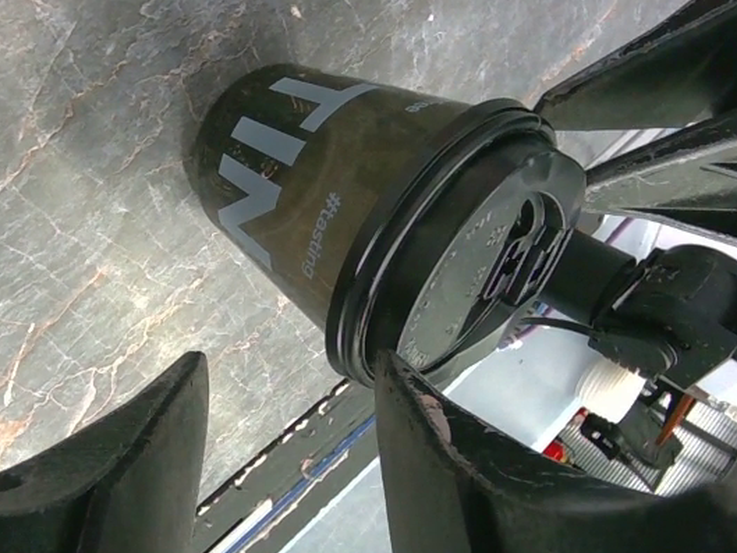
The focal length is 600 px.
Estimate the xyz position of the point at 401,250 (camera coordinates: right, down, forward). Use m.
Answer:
(0.007, -0.006, 0.142)

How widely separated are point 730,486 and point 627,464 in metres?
4.218

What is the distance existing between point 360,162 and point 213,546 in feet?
0.966

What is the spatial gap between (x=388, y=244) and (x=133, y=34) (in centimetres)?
10.1

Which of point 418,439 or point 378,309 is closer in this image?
point 418,439

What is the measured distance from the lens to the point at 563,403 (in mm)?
881

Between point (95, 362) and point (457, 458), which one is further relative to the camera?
point (95, 362)

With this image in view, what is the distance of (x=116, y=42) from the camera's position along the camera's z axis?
0.549 feet

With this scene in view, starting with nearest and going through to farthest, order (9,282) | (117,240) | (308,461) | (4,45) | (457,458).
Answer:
(457,458) < (4,45) < (9,282) < (117,240) < (308,461)

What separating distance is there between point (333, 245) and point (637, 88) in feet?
0.398

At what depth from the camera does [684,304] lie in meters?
0.407

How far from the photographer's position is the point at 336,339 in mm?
150

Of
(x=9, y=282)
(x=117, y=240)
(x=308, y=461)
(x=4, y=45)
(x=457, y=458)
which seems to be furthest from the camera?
(x=308, y=461)

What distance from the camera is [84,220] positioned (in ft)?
0.611

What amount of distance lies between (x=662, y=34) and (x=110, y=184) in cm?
17.8

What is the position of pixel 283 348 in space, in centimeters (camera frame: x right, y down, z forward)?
(-4.4, 3.7, 30.7)

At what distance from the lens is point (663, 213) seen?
0.651 feet

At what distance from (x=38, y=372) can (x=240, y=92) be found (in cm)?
12.1

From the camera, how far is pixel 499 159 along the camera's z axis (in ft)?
0.474

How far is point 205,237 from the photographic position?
9.04 inches

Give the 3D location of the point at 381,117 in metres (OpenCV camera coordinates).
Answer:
(0.003, -0.041, 0.159)

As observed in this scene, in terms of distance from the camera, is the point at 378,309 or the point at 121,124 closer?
the point at 378,309

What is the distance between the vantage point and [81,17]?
0.514ft
